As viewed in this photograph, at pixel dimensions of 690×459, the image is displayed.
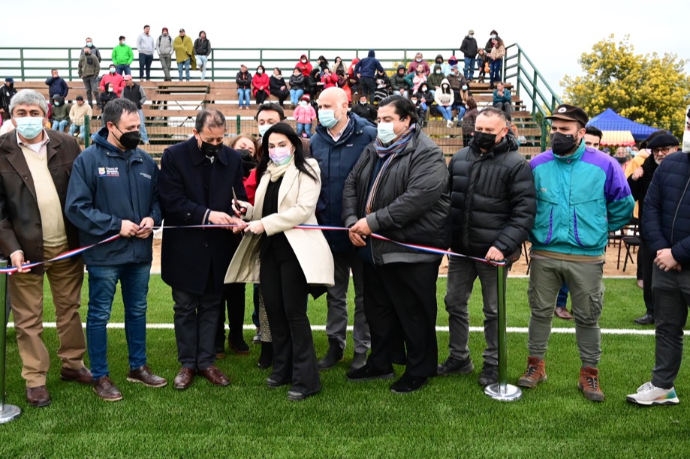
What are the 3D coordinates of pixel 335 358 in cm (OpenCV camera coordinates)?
(-8, 110, 562)

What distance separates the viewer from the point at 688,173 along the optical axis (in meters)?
4.53

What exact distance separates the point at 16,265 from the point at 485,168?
3.43 m

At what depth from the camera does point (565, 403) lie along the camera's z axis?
4864mm

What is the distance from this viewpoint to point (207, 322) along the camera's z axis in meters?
5.15

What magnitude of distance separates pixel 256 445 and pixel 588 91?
130 ft

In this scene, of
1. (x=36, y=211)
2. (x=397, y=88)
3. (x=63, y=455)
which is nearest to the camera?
(x=63, y=455)

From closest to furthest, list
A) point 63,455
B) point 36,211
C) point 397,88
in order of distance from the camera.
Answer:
1. point 63,455
2. point 36,211
3. point 397,88

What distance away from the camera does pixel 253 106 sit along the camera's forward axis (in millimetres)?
20296

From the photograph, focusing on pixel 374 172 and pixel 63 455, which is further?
pixel 374 172

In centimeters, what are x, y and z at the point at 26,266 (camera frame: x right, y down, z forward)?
(-220, 26, 440)

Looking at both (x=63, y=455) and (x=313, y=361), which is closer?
(x=63, y=455)

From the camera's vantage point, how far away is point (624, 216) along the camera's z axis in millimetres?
4939

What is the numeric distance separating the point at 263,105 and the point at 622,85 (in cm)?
3632

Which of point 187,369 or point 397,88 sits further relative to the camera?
point 397,88

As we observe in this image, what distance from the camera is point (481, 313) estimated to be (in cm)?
764

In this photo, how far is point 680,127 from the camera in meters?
38.3

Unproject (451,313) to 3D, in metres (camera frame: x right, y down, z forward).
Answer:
(0.86, 0.67, 5.40)

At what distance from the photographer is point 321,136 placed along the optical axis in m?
5.45

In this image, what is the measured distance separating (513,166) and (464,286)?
3.52ft

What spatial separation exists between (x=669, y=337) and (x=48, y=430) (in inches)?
168

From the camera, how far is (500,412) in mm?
4681

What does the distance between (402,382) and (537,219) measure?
159 centimetres
